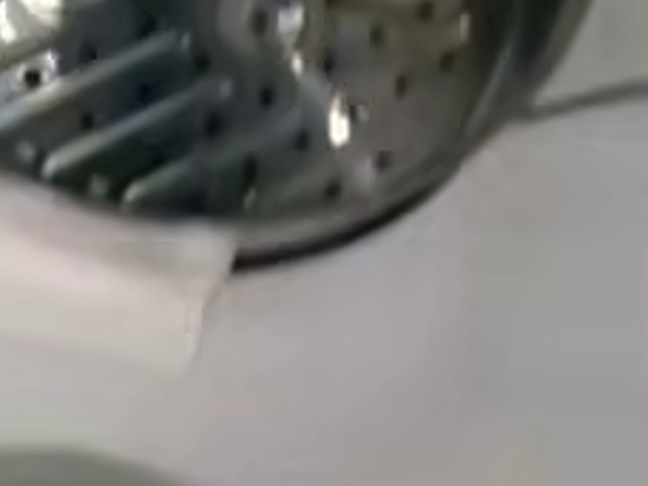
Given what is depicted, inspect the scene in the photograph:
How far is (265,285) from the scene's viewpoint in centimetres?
50.4

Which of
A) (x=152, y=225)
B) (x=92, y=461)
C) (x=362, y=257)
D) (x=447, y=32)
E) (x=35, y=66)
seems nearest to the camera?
(x=152, y=225)

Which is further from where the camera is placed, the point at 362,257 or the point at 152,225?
the point at 362,257

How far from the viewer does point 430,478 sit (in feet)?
1.633

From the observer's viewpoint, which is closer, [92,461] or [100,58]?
[100,58]

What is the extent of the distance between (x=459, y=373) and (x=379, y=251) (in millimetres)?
81

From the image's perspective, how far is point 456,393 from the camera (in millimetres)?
511

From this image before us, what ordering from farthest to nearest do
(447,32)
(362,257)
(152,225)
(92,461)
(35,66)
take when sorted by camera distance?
(362,257) > (92,461) > (447,32) > (35,66) > (152,225)

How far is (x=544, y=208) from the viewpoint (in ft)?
1.793

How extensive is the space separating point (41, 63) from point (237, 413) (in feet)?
0.690

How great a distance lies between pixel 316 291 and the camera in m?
0.508

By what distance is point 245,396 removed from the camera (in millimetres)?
488

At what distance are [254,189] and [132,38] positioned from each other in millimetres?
73

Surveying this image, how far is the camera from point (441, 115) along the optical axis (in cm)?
38.1

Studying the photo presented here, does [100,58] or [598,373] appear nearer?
[100,58]

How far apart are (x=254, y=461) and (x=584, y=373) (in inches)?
7.75

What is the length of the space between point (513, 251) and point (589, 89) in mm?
119

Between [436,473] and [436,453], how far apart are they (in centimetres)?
1.1

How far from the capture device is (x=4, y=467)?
1.500 ft

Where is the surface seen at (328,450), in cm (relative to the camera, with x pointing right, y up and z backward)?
(0.3, -11.1, -49.0)

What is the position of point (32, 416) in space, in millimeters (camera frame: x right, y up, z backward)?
(-144, -87, -466)

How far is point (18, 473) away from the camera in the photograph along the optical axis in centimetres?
45.8

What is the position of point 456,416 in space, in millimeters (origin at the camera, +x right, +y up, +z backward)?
(74, -97, -508)
